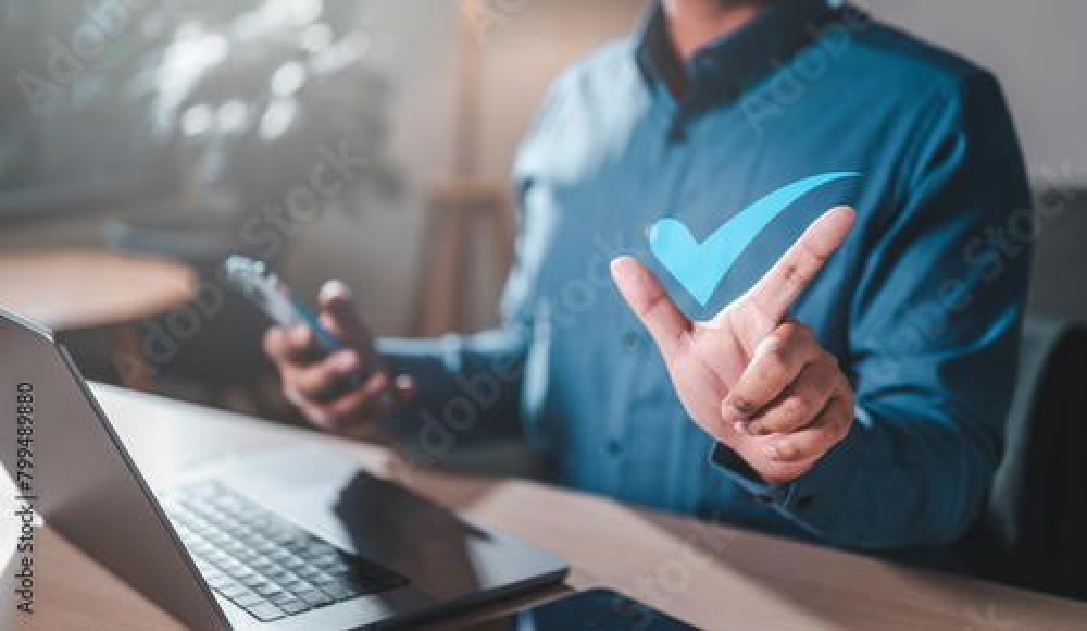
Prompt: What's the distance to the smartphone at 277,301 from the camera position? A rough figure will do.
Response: 1.3 m, roughly.

